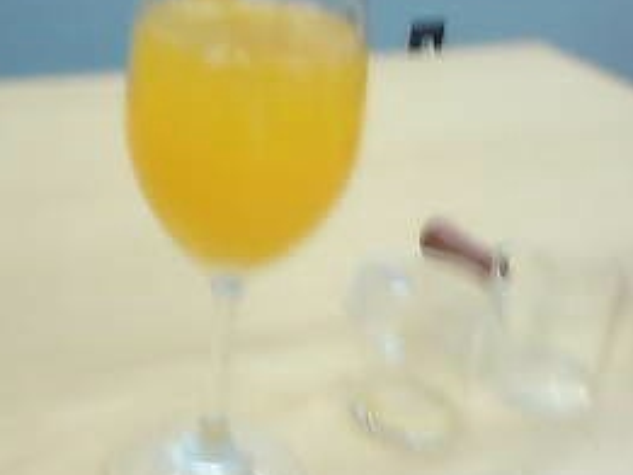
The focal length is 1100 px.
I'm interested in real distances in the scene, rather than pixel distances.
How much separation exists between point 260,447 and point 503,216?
0.927 ft

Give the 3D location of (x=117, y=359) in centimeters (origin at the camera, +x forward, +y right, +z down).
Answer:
(48.3, -8.8, 5.4)

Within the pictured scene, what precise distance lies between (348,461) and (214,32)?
197 mm

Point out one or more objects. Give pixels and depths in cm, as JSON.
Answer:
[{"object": "goblet", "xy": [234, 241], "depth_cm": 34.0}, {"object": "cup", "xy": [556, 338], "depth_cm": 54.5}]

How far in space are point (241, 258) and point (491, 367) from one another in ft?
0.673

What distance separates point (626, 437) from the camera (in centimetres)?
47.7

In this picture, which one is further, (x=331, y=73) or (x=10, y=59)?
(x=10, y=59)

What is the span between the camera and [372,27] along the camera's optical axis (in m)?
2.413

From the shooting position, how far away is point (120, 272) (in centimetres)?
55.2

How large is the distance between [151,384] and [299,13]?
204mm

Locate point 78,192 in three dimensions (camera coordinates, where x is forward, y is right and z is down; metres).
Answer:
(0.626, -0.135, -0.026)

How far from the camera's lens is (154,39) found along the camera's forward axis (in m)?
0.320

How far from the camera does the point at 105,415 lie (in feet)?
1.465

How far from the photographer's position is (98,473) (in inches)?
16.33

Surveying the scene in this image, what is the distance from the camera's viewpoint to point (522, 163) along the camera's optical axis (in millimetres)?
749

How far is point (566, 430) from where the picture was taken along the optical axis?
1.559ft

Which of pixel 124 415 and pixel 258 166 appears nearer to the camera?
pixel 258 166
